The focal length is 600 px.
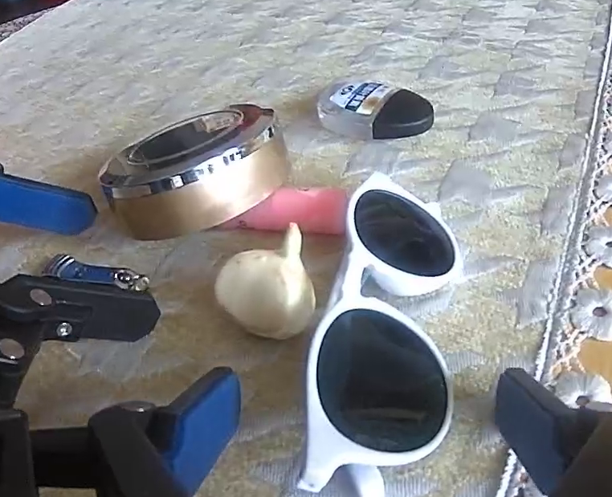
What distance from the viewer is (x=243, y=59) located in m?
0.361

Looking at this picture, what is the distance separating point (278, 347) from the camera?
7.44 inches

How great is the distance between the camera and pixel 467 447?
0.501 feet

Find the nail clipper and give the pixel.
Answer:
(94, 271)

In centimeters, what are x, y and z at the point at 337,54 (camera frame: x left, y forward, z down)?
(-1.8, 34.7, -11.6)

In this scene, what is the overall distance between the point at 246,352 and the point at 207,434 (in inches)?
3.08

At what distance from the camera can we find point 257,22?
1.344ft

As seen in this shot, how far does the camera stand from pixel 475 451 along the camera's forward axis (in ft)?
0.496

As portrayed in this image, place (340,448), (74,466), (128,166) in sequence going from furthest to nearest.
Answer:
(128,166), (340,448), (74,466)

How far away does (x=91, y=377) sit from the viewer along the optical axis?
0.624ft

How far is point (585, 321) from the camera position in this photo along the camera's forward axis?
175 mm

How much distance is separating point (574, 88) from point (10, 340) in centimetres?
28.2

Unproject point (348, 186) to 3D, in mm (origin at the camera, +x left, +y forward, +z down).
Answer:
(-17, 248, -26)

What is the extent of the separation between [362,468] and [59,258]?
0.513ft

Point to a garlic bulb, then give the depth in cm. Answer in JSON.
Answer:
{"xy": [268, 291], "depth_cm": 17.7}

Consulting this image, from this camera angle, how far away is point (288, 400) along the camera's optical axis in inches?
6.83

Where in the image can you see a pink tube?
[303,210]

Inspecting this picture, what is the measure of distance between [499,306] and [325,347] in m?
0.068

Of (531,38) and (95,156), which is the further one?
(531,38)

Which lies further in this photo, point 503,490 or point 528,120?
point 528,120
